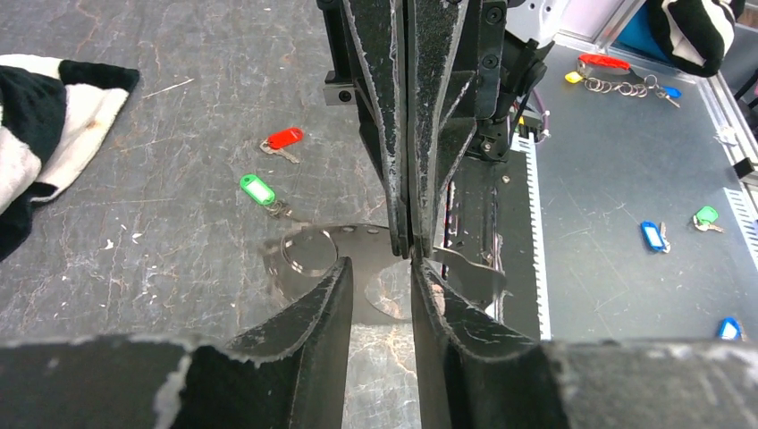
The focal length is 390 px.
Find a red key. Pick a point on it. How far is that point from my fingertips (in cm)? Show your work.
Where the fingertips would meet: pixel (380, 264), depth ~ 14.9 cm
Red key: pixel (285, 138), depth ~ 49.9 cm
Forward = object depth - fingertip depth = 49.9 - 14.9 = 35.0 cm
Right of the fingertips ~ -12.7 cm
Down from the fingertips ~ -11.9 cm
Total distance = sqrt(forward**2 + right**2 + down**2) = sqrt(35.0**2 + (-12.7)**2 + (-11.9)**2) = 39.1 cm
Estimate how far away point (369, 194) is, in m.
0.48
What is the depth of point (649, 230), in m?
0.54
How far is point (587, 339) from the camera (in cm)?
43.9
